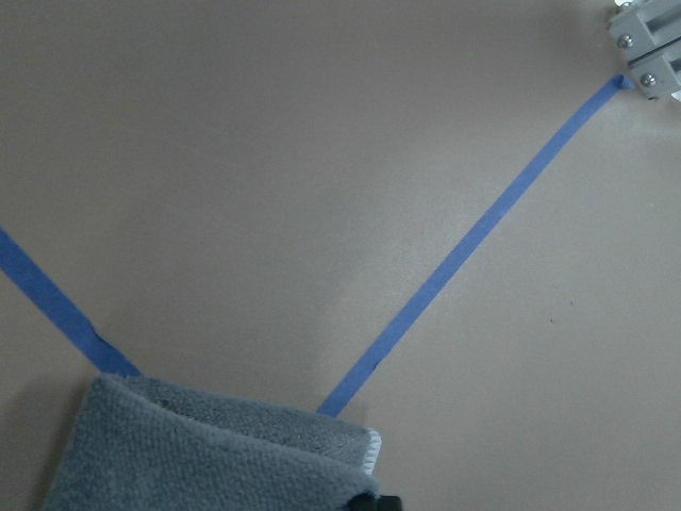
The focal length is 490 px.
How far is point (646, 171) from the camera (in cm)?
35.8
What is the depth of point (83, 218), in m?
0.203
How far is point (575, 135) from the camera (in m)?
0.331
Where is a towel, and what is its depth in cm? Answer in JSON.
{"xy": [154, 444], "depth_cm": 18.2}
